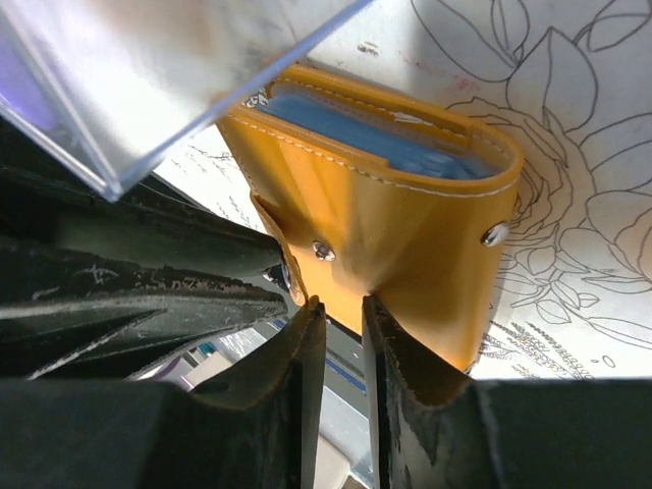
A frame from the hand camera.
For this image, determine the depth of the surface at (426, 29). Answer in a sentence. I'd say 8.2 centimeters.
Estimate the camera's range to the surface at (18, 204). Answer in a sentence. It's about 10.6 centimeters away.
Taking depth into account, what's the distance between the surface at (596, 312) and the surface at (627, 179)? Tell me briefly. Around 3.9 centimeters.
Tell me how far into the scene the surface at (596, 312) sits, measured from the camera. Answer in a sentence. It's about 10.1 centimeters away.
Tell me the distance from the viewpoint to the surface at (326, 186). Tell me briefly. Somewhere near 11.0 centimeters.
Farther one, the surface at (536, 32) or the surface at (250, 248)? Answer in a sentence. The surface at (250, 248) is the more distant one.
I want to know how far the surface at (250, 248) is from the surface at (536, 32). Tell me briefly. Approximately 9.4 centimeters.
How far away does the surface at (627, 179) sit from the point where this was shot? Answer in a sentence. I'd estimate 7.5 centimeters.
